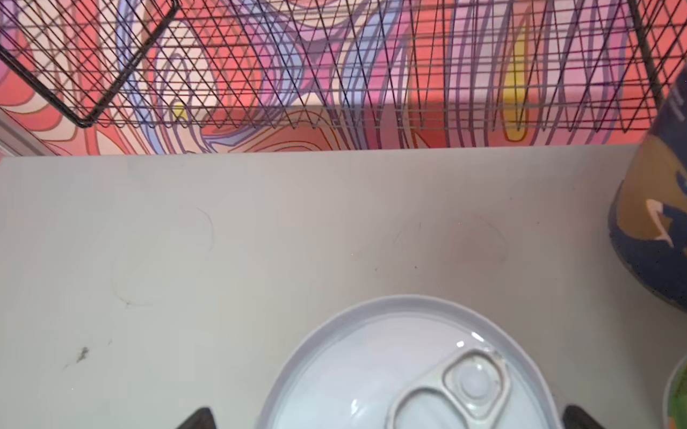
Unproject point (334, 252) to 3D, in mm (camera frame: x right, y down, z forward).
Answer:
(-4, 19, 187)

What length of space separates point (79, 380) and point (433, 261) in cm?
17.8

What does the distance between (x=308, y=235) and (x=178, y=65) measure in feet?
1.210

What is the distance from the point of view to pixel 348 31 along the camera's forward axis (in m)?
0.376

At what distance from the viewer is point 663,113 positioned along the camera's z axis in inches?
4.35

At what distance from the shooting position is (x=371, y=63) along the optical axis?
39.6 centimetres

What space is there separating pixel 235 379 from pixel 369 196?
0.347ft

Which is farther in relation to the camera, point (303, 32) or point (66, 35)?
point (66, 35)

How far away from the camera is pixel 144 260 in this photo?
0.719 ft

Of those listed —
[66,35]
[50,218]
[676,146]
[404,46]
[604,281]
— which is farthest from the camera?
[66,35]

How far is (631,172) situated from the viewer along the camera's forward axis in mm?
132

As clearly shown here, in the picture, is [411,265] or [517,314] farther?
[411,265]

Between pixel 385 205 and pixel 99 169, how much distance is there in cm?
21.2

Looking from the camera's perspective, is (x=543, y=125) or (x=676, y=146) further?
(x=543, y=125)

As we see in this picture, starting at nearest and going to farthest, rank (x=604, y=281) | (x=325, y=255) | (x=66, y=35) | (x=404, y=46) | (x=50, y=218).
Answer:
(x=604, y=281)
(x=325, y=255)
(x=50, y=218)
(x=404, y=46)
(x=66, y=35)

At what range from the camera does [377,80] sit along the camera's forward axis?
41.1cm

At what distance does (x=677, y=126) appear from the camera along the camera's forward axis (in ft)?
0.335

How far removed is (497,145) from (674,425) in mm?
363

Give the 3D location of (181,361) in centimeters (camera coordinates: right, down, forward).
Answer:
(-7.5, 6.5, 17.8)

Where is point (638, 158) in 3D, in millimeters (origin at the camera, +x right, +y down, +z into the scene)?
(113, -20, 127)

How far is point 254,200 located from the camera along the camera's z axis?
0.730 feet

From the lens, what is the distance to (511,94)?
378mm

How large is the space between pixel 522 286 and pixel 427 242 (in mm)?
48
